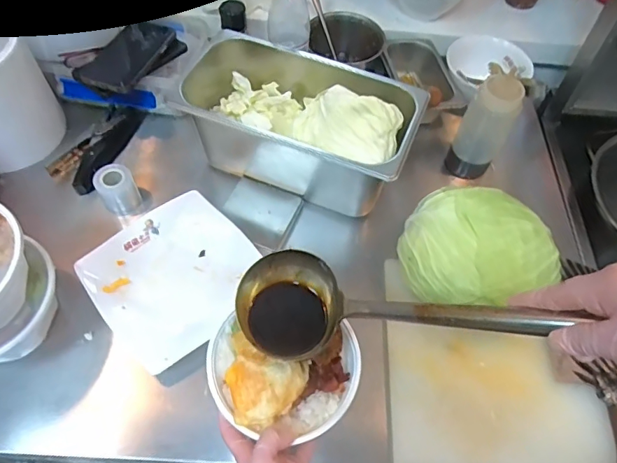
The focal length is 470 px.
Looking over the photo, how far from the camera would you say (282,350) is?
69.0cm

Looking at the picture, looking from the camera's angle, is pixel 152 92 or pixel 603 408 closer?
pixel 603 408

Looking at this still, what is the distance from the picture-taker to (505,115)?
0.66 metres

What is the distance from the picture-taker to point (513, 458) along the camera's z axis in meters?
0.53

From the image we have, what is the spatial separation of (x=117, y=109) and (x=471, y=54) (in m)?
0.65

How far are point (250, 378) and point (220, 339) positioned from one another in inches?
2.53

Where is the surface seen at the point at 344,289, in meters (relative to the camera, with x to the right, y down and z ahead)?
(0.053, 0.085, 0.693)

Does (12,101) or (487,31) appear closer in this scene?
(12,101)

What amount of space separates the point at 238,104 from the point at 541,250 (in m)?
0.46

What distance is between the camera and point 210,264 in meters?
0.65

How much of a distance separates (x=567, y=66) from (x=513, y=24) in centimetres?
14.8

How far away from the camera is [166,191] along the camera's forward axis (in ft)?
2.80

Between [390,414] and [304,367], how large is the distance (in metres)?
0.14

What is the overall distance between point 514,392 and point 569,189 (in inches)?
16.88

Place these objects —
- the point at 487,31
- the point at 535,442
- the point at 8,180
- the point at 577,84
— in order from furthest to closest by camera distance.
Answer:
1. the point at 487,31
2. the point at 577,84
3. the point at 8,180
4. the point at 535,442

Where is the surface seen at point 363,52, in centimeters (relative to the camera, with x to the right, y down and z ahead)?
(10.0, -32.5, 85.8)

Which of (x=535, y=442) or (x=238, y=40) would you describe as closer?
(x=535, y=442)

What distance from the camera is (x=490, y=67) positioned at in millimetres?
876

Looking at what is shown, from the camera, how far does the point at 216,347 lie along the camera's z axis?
0.52 meters

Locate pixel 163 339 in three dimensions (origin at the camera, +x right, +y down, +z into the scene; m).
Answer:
(-0.189, 0.141, 0.616)

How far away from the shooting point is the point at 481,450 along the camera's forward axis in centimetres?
54.0

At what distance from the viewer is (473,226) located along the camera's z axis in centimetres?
57.3

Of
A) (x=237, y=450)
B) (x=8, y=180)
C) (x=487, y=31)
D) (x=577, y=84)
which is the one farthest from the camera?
(x=487, y=31)
